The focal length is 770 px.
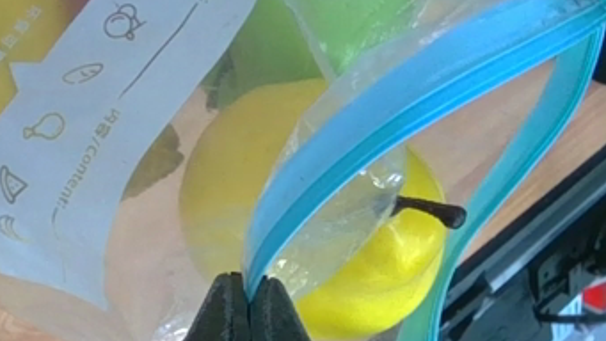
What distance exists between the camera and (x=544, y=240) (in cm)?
63.2

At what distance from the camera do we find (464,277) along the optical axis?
589 millimetres

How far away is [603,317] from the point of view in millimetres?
715

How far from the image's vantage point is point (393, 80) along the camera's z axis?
13.2 centimetres
